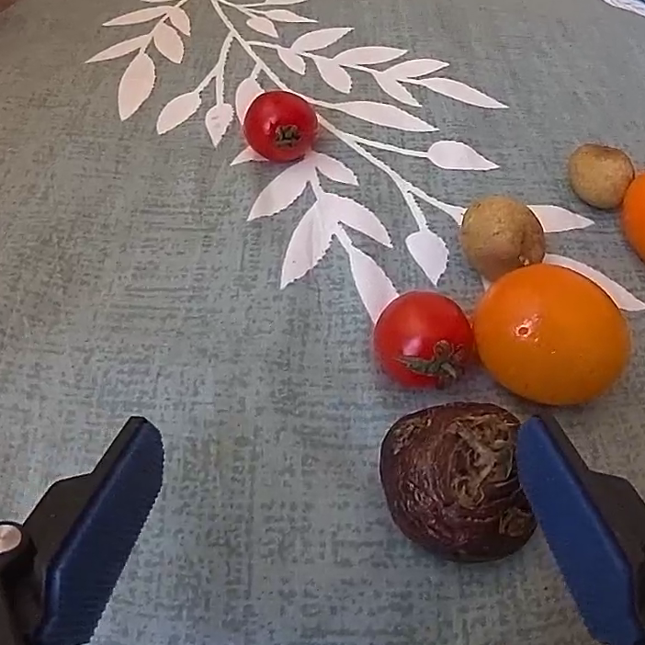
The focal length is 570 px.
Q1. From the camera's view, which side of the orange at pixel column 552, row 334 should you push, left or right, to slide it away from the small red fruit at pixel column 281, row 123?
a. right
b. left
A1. b

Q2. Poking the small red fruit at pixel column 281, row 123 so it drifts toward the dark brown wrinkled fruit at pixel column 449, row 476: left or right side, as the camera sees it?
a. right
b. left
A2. b

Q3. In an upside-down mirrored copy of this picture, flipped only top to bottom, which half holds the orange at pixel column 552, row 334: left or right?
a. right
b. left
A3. a

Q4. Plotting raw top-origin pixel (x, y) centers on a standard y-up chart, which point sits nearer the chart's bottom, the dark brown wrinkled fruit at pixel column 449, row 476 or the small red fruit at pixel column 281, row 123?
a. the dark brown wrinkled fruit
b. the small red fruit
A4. b

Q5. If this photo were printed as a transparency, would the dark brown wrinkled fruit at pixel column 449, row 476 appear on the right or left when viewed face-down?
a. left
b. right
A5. a

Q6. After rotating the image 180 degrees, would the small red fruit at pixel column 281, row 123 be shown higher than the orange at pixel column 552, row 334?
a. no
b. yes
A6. a

